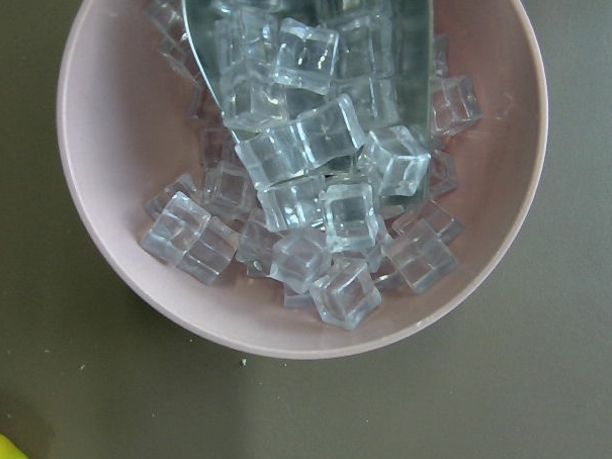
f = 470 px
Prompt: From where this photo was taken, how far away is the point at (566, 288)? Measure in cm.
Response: 29.5 cm

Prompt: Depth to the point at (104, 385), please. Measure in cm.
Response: 28.9 cm

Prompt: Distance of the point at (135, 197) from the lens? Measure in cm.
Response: 23.0 cm

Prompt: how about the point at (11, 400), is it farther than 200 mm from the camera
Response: yep

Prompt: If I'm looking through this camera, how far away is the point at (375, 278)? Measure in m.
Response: 0.227 m

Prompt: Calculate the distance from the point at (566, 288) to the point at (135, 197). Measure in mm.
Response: 262 mm

